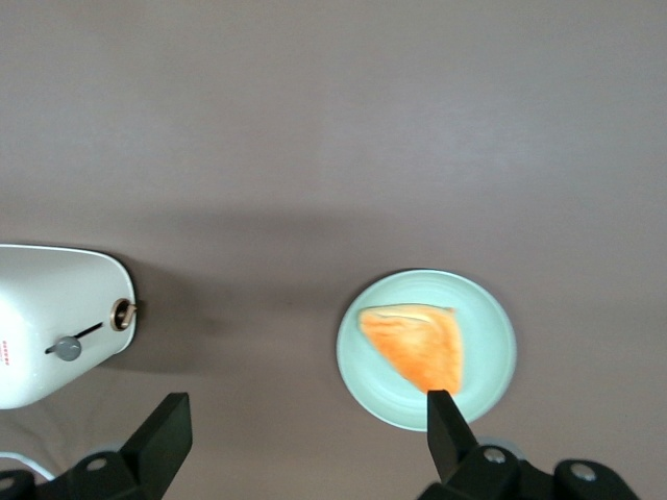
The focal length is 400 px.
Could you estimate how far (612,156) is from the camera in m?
0.424

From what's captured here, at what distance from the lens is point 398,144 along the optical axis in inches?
17.56

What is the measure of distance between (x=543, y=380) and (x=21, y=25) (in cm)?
74.7

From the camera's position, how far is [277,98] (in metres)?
0.452

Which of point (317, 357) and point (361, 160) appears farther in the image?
point (317, 357)

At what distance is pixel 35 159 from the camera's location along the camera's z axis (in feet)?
1.629

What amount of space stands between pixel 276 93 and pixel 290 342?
297mm

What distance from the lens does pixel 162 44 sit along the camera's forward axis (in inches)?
17.93

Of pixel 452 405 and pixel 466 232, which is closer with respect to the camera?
pixel 452 405

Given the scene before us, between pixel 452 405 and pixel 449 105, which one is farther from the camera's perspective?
pixel 449 105

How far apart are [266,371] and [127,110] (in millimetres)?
360

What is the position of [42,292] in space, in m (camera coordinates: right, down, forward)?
(-0.284, 0.040, 0.382)

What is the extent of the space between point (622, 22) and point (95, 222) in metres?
0.632

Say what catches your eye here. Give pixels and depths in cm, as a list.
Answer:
- round brownish dial [124, 313]: 47.5 cm
- toaster button [69, 349]: 37.5 cm

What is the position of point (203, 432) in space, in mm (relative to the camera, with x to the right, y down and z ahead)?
(-181, 246, 539)

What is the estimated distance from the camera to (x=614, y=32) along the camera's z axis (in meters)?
0.404

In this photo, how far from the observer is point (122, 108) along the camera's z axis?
0.474 m

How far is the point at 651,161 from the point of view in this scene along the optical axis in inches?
16.57
